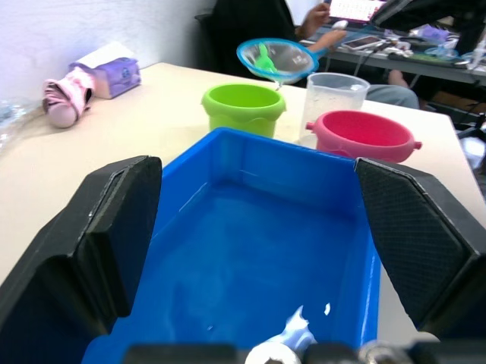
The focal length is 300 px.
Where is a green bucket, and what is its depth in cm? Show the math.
Location: (254, 114)
Opposite edges: (202, 103), (281, 113)
Apparent span = sqrt((281 - 202)^2 + (113 - 103)^2) = 80 px
True span ≈ 10.9 cm
Depth = focal length * true span / apparent span = 300 * 10.9 / 80 = 40.9 cm
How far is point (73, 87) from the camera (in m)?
0.529
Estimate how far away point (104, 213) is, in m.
0.062
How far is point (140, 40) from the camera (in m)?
0.855
